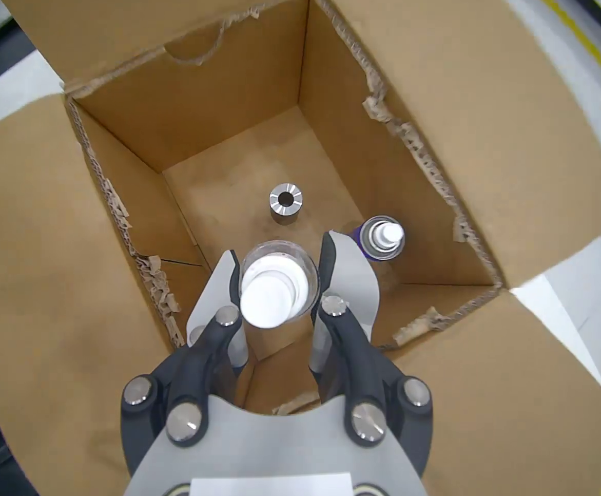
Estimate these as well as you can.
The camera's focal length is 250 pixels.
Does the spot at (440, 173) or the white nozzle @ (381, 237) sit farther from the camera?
white nozzle @ (381, 237)

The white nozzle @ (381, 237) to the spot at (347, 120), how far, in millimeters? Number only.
129

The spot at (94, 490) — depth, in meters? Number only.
0.139

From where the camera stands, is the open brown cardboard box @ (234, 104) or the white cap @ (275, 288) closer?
white cap

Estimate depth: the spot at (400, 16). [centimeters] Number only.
18.9

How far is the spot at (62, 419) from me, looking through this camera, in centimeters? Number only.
14.2

